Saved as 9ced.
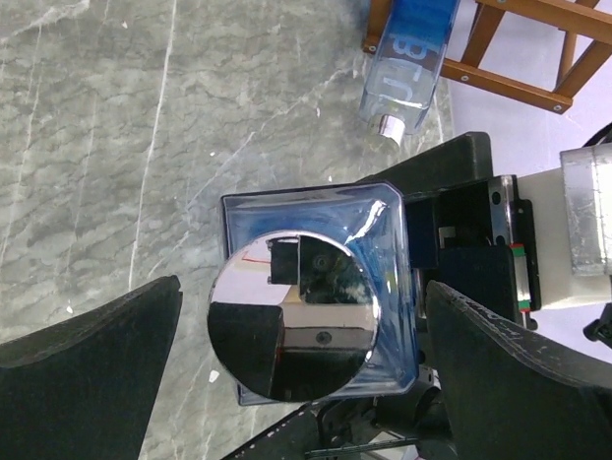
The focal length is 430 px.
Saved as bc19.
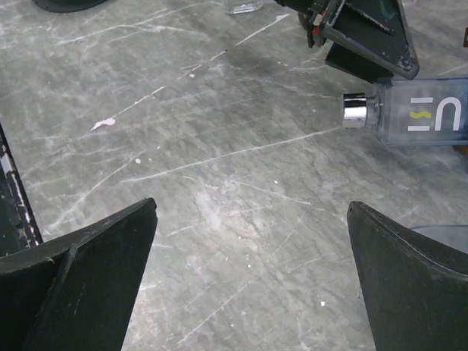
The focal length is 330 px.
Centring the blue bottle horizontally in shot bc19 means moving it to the left.
